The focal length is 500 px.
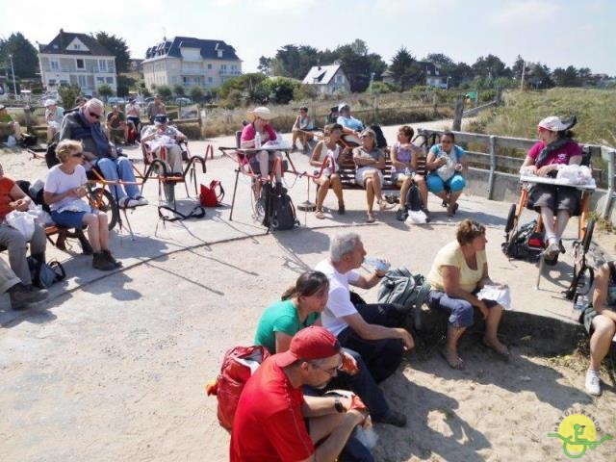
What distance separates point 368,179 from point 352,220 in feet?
2.09

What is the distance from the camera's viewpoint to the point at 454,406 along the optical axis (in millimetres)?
3369

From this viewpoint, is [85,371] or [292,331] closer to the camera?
[292,331]

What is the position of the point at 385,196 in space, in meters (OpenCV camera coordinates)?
(1.26, -0.56, 8.12)

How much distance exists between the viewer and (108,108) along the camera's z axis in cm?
3238

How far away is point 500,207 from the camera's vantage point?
27.0 feet

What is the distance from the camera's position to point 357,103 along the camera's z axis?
29.1 metres

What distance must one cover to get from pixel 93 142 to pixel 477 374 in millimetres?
5352

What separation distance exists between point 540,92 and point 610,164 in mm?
21697

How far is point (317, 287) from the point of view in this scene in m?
2.80

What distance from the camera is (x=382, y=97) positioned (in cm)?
3219

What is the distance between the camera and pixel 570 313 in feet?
14.4

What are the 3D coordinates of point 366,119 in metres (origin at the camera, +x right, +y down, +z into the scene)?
(2.73, -5.21, 23.36)

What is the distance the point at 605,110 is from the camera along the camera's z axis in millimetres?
12609

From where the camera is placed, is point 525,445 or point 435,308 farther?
point 435,308

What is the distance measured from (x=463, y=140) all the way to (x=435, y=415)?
21.8 ft

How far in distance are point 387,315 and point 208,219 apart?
4067mm

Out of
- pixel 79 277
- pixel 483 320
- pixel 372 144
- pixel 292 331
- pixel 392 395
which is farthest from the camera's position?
pixel 372 144

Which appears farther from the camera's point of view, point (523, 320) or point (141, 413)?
point (523, 320)

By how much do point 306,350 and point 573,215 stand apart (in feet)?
13.9

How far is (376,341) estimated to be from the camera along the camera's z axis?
11.0 ft

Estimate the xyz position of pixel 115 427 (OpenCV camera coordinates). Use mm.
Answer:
(-1147, 1175, 2977)

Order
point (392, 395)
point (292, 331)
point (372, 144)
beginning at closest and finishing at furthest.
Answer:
point (292, 331) → point (392, 395) → point (372, 144)
